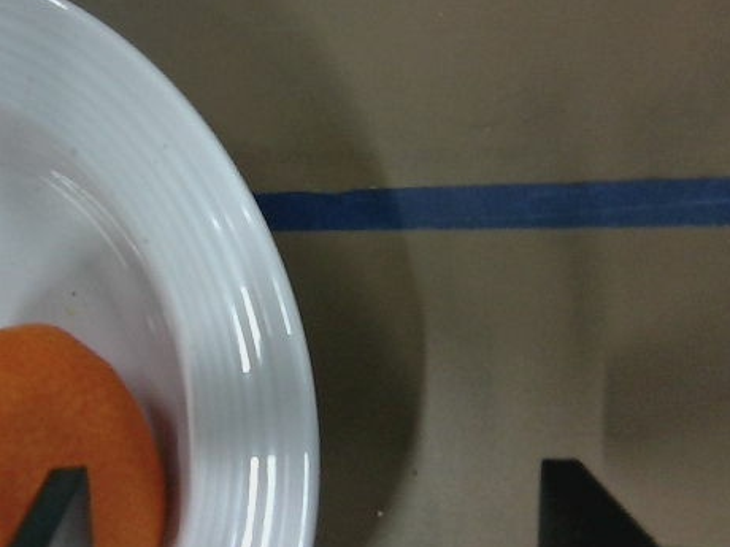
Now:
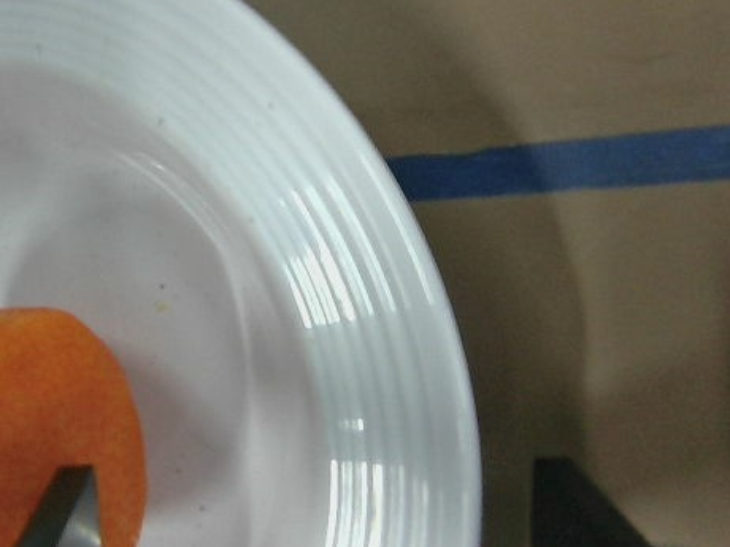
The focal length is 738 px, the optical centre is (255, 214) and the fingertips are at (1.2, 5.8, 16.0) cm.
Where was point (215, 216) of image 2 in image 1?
[117, 233]
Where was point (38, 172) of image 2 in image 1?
out of view
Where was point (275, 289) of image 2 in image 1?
[165, 302]
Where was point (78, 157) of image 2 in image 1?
[0, 174]
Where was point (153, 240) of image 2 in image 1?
[65, 251]
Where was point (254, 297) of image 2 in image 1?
[148, 307]
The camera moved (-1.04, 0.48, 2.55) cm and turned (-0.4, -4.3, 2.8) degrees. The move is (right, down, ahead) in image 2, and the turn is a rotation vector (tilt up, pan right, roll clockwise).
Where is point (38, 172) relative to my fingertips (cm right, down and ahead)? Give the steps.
In image 1: out of view, so can't triangulate
Depth by eye: about 18.1 cm
Right of the camera = (x - centre x) * depth / focal length = (38 - 255) * 18.1 / 738 = -5.3 cm
Down from the camera = (y - centre y) * depth / focal length = (172 - 214) * 18.1 / 738 = -1.0 cm
From the fingertips = (right, down, depth) - fingertips = (-5.3, -1.0, 18.1) - (1.2, 5.8, 16.0) = (-6.5, -6.8, 2.1) cm
Between the fingers? no
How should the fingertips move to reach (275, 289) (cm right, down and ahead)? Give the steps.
In image 1: (165, 302)
Lens distortion: small
Corrected for the turn = (165, 302) rotated by (0.4, 4.3, -2.8) degrees = (225, 299)
Disparity in x = 225 - 275 = -50 px
Pixels from centre = 225 - 255 = -30 px
Depth = (focal length * move right - pixels from centre * move ahead) / disparity = (738 * (-1.04) - (-30) * 2.55) / (-50) = (-767.52 - (-76.5)) / (-50) = -691.02 / (-50) = 13.8 cm
Right of the camera = (x - centre x) * depth / focal length = (275 - 255) * 13.8 / 738 = 0.4 cm
Down from the camera = (y - centre y) * depth / focal length = (289 - 214) * 13.8 / 738 = 1.4 cm
From the fingertips = (right, down, depth) - fingertips = (0.4, 1.4, 13.8) - (1.2, 5.8, 16.0) = (-0.8, -4.4, -2.2) cm
Between the fingers? no
